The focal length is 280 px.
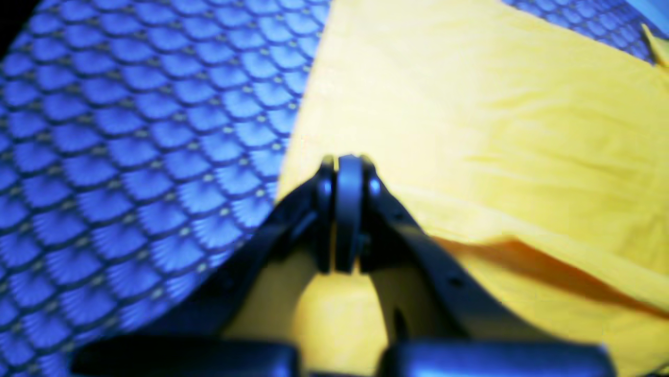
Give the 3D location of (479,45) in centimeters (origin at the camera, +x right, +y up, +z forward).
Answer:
(14.6, 15.3, 29.7)

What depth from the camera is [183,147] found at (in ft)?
0.70

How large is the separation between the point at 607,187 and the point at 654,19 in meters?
0.30

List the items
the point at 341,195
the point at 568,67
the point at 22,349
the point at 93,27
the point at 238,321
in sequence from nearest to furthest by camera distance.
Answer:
the point at 238,321 → the point at 341,195 → the point at 22,349 → the point at 93,27 → the point at 568,67

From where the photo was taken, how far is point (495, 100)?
0.918 feet

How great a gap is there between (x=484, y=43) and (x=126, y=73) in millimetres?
336

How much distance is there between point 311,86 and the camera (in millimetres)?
250

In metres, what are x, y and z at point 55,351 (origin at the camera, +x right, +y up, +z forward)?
(-0.170, -0.095, 0.166)

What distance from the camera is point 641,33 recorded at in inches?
13.94

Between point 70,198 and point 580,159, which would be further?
point 580,159

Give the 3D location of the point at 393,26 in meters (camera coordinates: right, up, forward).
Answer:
(0.054, 0.165, 0.284)

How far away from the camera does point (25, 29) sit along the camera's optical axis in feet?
0.72

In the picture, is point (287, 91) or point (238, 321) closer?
point (238, 321)

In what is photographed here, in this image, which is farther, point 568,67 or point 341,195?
point 568,67

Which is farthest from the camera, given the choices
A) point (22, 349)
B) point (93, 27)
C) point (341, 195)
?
point (93, 27)

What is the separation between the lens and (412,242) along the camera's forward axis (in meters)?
0.08

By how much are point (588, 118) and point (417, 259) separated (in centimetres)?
34.2

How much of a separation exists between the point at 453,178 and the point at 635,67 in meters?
0.30

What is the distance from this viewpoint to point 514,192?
0.827ft

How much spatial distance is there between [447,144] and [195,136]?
0.21 meters

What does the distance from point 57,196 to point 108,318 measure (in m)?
0.09

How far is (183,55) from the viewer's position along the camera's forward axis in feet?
0.77

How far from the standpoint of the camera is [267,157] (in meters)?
0.22
